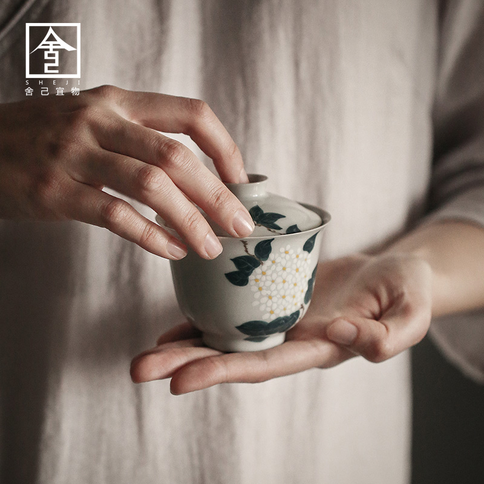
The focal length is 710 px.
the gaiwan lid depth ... 36 centimetres
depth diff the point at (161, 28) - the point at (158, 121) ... 7 centimetres
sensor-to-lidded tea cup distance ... 35 centimetres
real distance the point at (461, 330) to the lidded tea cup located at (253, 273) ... 22 centimetres
